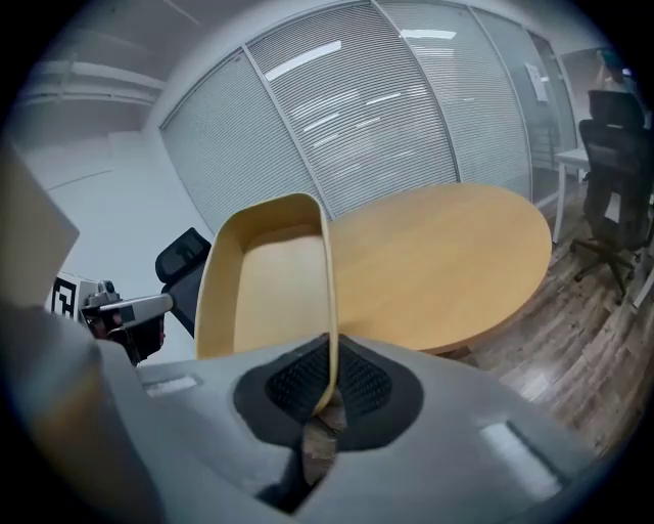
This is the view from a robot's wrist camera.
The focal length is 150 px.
**Question:** The point at (408,329) is how far from the camera? Reply in plain English.
**Answer:** The point at (408,329) sits about 23.2 cm away.

**Question:** distance from camera to the point at (357,265)? Reply in plain English.
**Answer:** Close to 47.5 cm.

**Question:** What depth does the camera see the point at (379,299) at? Reply in plain English.
**Answer:** About 32.1 cm from the camera.

**Question:** does the camera sit more than 130 cm from the point at (365,242)
(yes/no)
**Answer:** No

**Question:** Calculate the distance from the point at (408,329) to the point at (254,175). Reply in plain English.
**Answer:** Straight line: 143.4 cm.

**Question:** Range to the point at (372,170)? Reply in plain English.
**Answer:** Roughly 110.7 cm.

